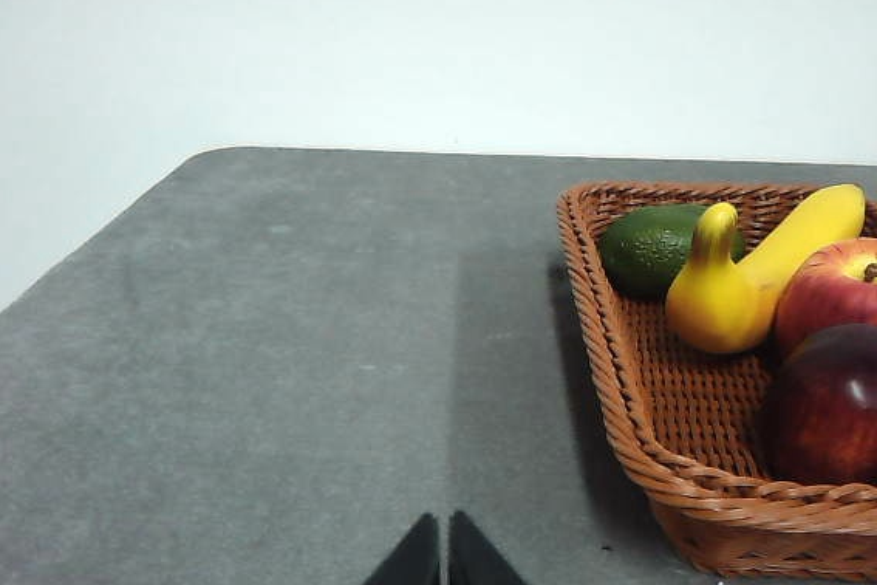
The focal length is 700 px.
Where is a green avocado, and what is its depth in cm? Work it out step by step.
Pixel: (651, 245)
Opposite edges: (625, 293), (659, 205)
Span in pixels = √((659 − 625)² + (293 − 205)²) = 94 px
True span ≈ 5.5 cm
Depth = focal length × true span / span in pixels = 700 × 5.5 / 94 = 41.0 cm
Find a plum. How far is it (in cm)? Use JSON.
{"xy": [845, 404], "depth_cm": 25.0}
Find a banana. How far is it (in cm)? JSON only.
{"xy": [803, 232], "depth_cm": 37.6}
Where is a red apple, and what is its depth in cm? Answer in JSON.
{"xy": [862, 287], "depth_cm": 30.7}
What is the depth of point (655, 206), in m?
0.42
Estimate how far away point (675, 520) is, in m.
0.25
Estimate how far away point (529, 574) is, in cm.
26.2
